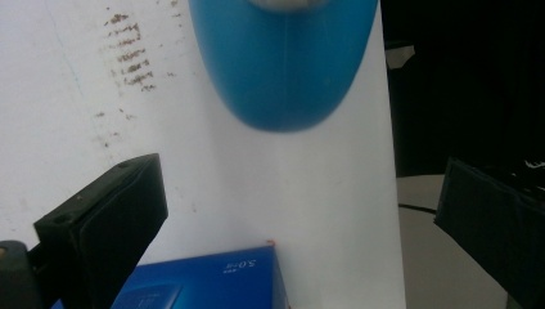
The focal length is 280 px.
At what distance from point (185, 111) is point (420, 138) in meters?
0.35

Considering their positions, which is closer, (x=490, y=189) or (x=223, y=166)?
(x=490, y=189)

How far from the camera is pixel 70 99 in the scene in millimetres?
279

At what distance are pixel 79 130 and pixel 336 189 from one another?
0.907ft

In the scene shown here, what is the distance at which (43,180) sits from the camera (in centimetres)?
30.3

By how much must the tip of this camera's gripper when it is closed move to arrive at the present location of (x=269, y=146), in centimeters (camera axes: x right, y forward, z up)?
(-1.3, 17.5, 1.6)

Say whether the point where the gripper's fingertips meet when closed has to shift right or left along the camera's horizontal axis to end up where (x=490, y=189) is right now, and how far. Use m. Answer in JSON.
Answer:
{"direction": "right", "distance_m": 0.046}

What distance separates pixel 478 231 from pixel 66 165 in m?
0.36

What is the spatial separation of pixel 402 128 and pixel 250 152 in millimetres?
275

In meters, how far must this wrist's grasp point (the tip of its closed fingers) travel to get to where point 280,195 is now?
0.19

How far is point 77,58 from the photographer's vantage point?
0.877 feet

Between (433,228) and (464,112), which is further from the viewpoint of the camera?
(433,228)

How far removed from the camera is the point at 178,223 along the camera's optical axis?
315mm

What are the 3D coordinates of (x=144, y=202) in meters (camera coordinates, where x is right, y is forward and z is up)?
(-0.037, 0.080, -0.014)

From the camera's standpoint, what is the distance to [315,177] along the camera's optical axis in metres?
0.30

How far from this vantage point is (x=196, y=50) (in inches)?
10.39

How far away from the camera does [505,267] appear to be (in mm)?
69

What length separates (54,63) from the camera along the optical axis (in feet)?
0.88

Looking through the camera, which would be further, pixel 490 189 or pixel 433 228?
pixel 433 228

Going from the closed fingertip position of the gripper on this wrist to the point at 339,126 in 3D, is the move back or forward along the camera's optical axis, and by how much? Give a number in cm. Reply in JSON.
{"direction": "forward", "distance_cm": 16.8}

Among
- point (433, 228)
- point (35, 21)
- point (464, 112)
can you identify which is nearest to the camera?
point (35, 21)

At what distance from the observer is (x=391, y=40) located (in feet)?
1.42

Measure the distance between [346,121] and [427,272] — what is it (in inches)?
45.04

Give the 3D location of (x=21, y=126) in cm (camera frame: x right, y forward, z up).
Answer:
(-26.1, 28.7, 2.9)

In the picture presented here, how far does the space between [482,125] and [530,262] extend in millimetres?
439

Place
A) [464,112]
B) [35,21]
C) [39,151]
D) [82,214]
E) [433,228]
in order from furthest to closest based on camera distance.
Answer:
[433,228] > [464,112] > [39,151] > [35,21] > [82,214]

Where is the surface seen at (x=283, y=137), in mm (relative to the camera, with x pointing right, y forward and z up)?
(11, 285, 18)
